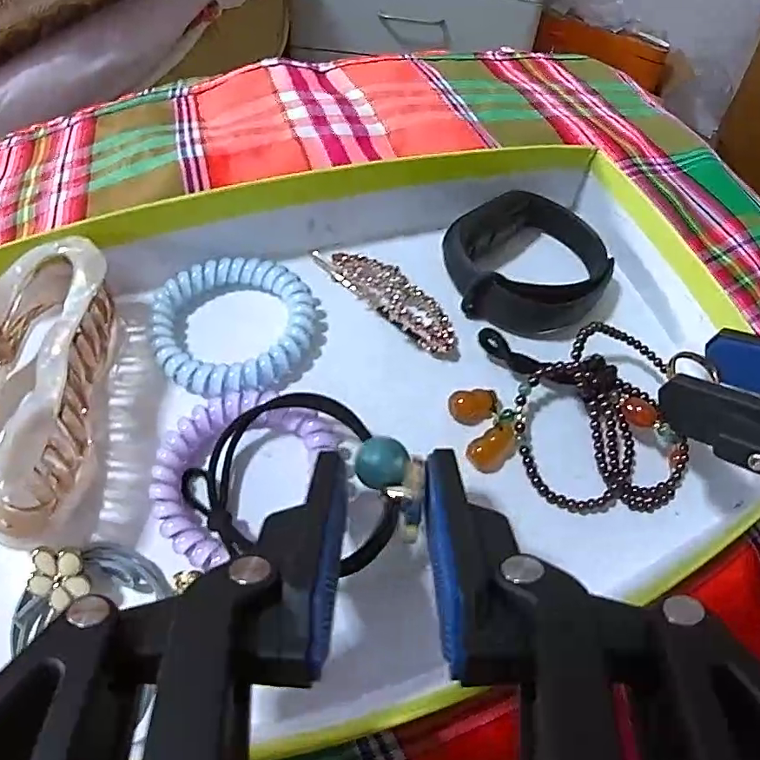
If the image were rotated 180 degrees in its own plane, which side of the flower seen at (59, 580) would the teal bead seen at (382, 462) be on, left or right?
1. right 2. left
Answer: 2
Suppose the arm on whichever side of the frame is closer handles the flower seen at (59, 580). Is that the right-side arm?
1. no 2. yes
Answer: 1
